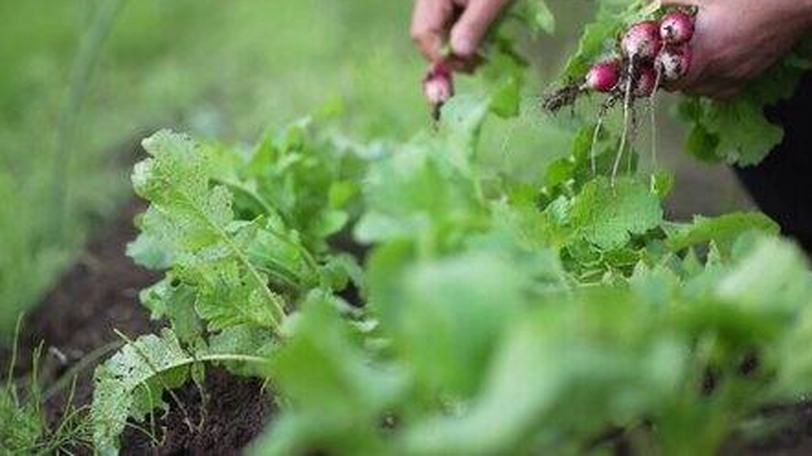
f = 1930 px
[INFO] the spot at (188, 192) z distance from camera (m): 1.67
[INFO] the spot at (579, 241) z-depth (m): 1.62
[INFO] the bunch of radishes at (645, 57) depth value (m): 1.64
